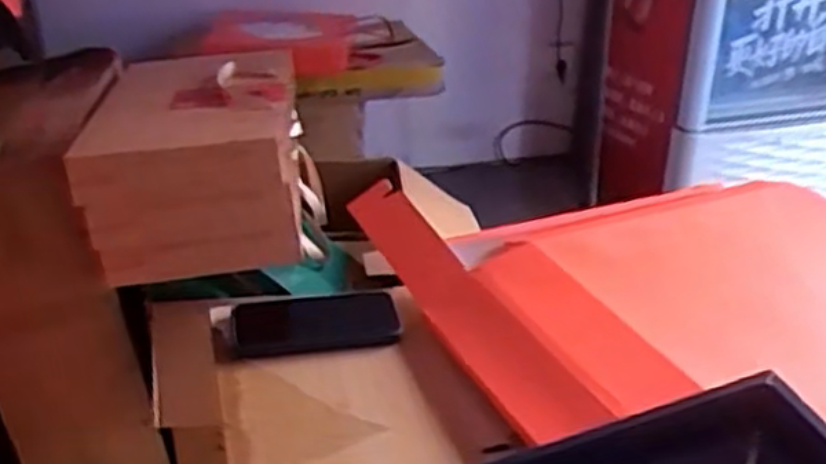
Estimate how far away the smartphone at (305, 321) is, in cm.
86.0
